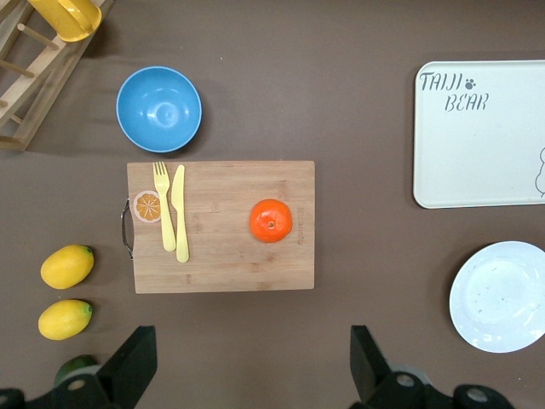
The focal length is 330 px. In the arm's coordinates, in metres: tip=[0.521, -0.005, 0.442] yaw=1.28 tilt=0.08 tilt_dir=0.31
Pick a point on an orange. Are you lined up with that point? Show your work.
Orange: at (271, 221)
Spot straight below the gripper: (258, 210)
Gap right in the picture ≈ 0.020 m
Gap up in the picture ≈ -0.018 m
Picture right, in the arm's axes = (cos(yaw), sin(yaw)) = (cos(1.28), sin(1.28)) = (0.287, 0.958)
Picture up, in the arm's axes = (-sin(yaw), cos(yaw)) = (-0.958, 0.287)
Move = gap right × picture right + gap up × picture up = 0.020 × (0.287, 0.958) + (-0.018) × (-0.958, 0.287) = (0.023, 0.014) m
Target = tip + move = (0.521, -0.005) + (0.023, 0.014) = (0.544, 0.009) m
Distance to move = √(0.023² + 0.014²) = 0.027 m
Lined up (within 0.02 m)? 0.027 ≥ 0.02, so no
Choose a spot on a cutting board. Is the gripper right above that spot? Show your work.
Cutting board: at (230, 260)
Spot straight below the gripper: (258, 210)
Gap right in the picture ≈ -0.054 m
Gap up in the picture ≈ -0.098 m
Picture right, in the arm's axes = (cos(yaw), sin(yaw)) = (cos(1.28), sin(1.28)) = (0.287, 0.958)
Picture up, in the arm's axes = (-sin(yaw), cos(yaw)) = (-0.958, 0.287)
Move = gap right × picture right + gap up × picture up = -0.054 × (0.287, 0.958) + (-0.098) × (-0.958, 0.287) = (0.078, -0.080) m
Target = tip + move = (0.521, -0.005) + (0.078, -0.080) = (0.599, -0.085) m
Distance to move = √(0.078² + (-0.080)²) = 0.112 m
Lined up (within 0.02 m)? 0.112 ≥ 0.02, so no
